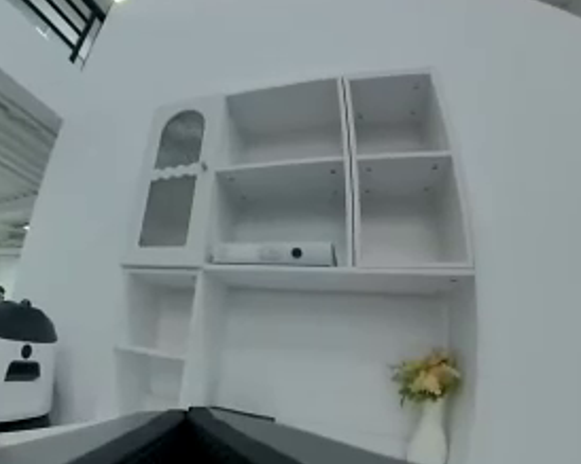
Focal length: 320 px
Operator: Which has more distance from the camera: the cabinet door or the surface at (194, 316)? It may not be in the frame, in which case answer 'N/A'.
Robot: The cabinet door.
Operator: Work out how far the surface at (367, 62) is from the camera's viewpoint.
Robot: Around 1.333 metres.
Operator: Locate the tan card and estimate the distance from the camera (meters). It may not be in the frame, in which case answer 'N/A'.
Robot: N/A
